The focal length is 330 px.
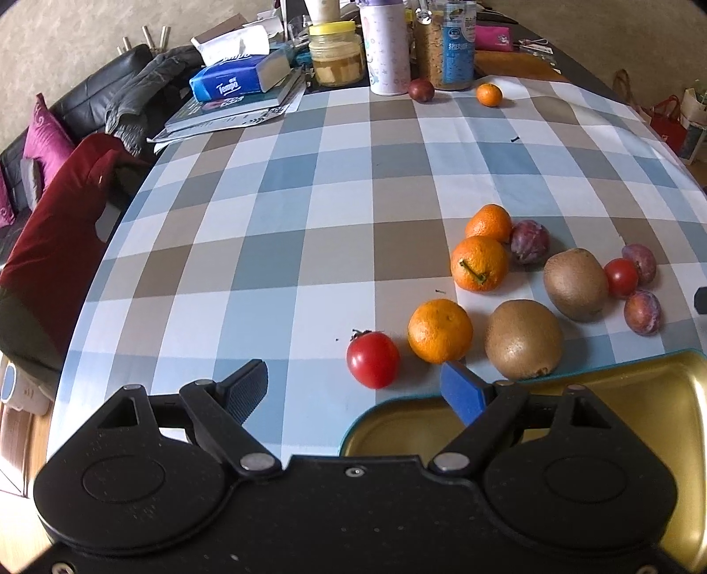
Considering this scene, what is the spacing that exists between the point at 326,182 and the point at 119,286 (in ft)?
0.874

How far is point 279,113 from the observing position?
45.0cm

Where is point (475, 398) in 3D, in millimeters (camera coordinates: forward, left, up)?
(101, -40, -37)

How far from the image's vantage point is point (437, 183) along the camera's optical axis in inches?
12.48

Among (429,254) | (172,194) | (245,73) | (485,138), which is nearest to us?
(429,254)

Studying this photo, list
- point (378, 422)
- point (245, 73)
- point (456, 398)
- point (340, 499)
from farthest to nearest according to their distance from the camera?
point (245, 73)
point (378, 422)
point (456, 398)
point (340, 499)

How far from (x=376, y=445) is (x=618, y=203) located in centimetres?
35.4

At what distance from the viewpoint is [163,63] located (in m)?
0.648

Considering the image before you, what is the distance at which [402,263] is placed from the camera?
27.0 cm

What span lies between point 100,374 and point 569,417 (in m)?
0.364

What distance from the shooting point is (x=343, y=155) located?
1.188 feet

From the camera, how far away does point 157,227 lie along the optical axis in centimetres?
34.9

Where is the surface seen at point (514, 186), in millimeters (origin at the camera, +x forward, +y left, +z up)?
(304, -164, 106)

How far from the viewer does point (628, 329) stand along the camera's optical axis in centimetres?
20.5

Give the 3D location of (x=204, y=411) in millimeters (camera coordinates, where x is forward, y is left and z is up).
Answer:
(77, 40, -33)

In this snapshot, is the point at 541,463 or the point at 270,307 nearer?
the point at 541,463

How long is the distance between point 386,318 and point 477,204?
0.149m

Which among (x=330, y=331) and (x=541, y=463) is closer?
(x=541, y=463)

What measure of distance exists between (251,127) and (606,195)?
1.611ft

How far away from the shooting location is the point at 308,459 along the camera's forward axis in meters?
0.061

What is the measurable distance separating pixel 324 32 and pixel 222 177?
0.285 metres

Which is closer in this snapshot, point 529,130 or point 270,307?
point 270,307

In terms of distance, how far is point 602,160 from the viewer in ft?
1.040
